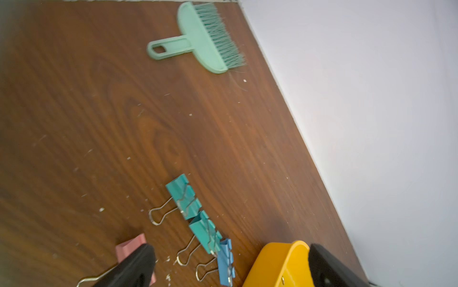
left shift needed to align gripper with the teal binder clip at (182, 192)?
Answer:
Yes
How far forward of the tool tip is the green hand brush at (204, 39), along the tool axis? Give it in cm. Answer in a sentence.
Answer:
Looking down the gripper's axis, the fingertips are behind the green hand brush at (204, 39) by 30.8 cm.
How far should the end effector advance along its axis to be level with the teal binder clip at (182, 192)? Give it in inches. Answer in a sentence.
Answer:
Moving straight along its axis, the tool tip reaches the level of the teal binder clip at (182, 192) after 4.0 in.
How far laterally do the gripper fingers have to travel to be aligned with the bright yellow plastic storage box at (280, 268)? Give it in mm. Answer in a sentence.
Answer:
To be in line with the bright yellow plastic storage box at (280, 268), the fingertips should slide 72 mm to the right.
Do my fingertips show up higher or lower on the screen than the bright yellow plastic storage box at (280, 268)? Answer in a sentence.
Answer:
In the shot, the fingertips appear higher than the bright yellow plastic storage box at (280, 268).
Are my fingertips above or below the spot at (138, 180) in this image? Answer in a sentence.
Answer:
The fingertips appear below the spot at (138, 180) in the image.
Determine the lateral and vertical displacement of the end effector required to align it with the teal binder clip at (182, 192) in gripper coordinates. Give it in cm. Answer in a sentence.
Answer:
It's 6.1 cm to the left and 4.5 cm down in the gripper's frame.
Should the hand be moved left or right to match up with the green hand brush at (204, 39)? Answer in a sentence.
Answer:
To reach the green hand brush at (204, 39), the hand has to go left.
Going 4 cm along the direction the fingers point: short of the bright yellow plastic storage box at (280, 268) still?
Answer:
Yes
